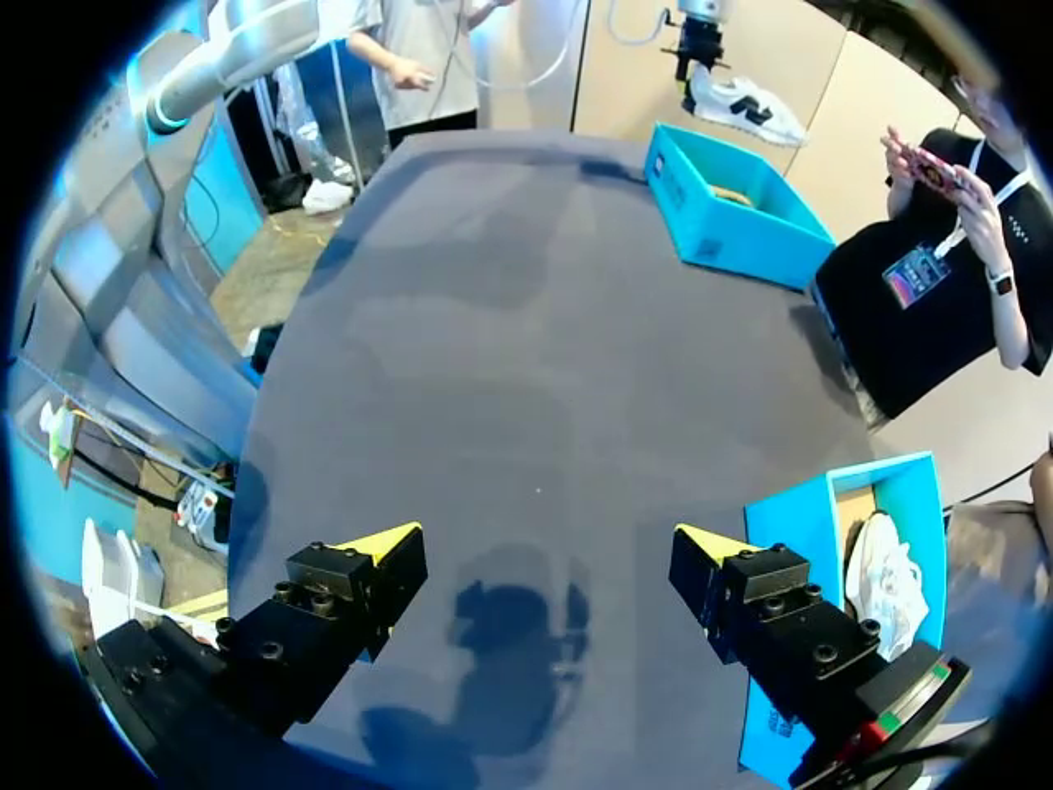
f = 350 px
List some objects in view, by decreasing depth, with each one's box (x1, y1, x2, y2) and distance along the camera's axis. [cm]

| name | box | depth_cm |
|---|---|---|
| white shoe | [303, 179, 354, 216] | 162.3 |
| blue box | [645, 123, 836, 290] | 45.4 |

